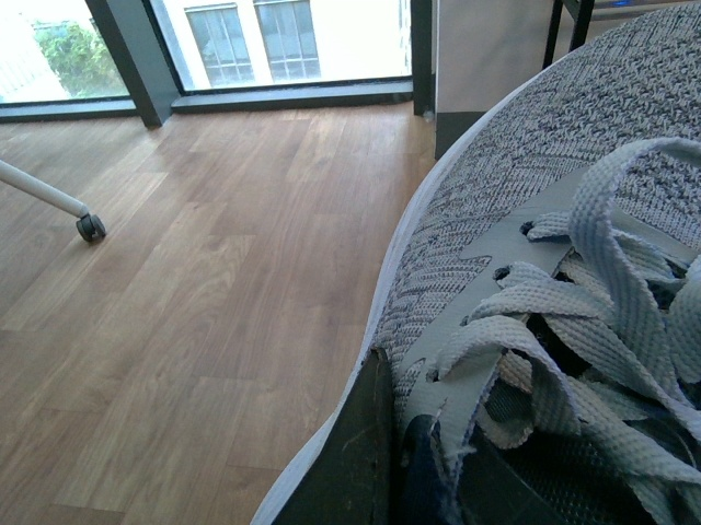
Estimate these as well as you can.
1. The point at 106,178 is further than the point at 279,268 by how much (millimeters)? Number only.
342
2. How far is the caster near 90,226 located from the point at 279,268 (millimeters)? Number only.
484
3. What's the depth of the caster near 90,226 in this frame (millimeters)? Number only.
991
